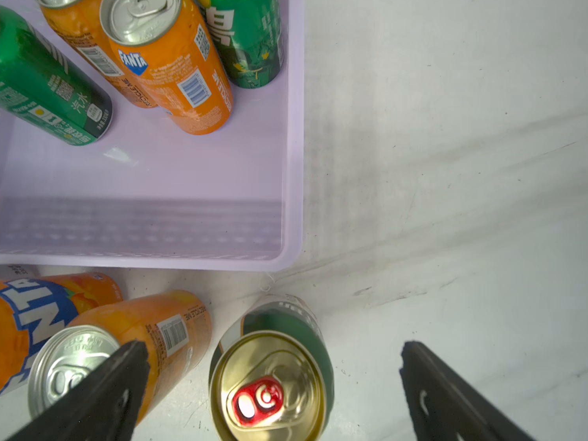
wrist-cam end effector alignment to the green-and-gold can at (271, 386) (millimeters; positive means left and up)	[+2, -36]
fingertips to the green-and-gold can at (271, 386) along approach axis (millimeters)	12
